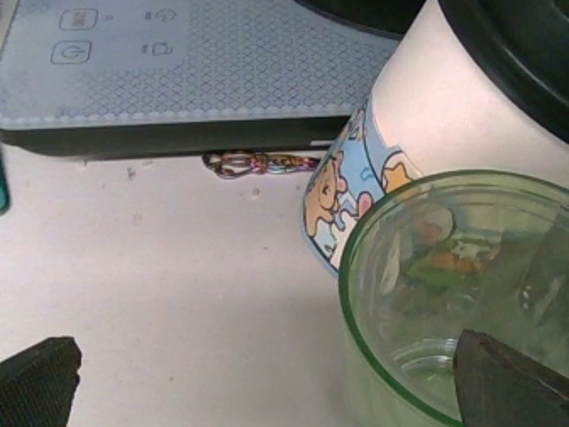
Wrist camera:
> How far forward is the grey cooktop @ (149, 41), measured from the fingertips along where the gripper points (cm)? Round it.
19 cm
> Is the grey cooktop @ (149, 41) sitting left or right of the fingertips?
left
